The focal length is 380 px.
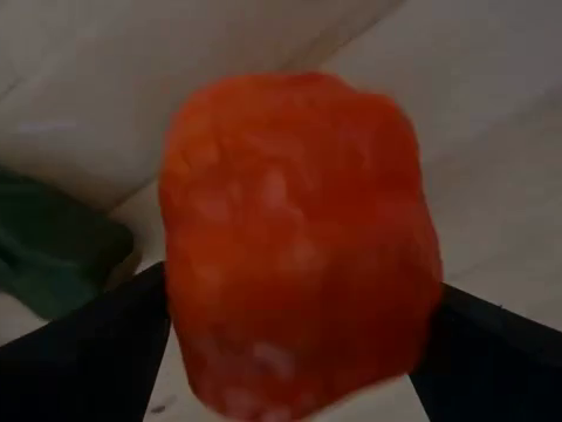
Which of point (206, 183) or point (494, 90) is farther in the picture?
point (494, 90)

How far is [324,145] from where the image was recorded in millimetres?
72

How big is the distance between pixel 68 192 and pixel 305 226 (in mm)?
102

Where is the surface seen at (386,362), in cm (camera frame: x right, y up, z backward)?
(2.0, -2.9, -7.5)

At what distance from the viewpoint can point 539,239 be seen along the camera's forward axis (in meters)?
0.146

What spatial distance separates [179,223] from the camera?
7.3cm

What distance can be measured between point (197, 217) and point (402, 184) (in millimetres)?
41

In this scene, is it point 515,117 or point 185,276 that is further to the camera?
point 515,117

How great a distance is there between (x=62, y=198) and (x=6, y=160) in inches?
0.95

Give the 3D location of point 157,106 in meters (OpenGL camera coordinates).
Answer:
(-0.040, 0.033, -0.118)

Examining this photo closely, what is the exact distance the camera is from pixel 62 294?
0.111 m

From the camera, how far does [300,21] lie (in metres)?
0.110

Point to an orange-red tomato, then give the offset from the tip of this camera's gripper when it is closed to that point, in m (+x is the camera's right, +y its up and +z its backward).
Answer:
(297,240), offset (0.003, 0.015, 0.043)

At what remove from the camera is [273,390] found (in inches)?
2.72

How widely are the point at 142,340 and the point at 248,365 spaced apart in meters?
0.026

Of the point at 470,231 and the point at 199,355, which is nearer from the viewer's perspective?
the point at 199,355

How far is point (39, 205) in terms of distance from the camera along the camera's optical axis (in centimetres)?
11.9

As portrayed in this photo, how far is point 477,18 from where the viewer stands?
0.112m
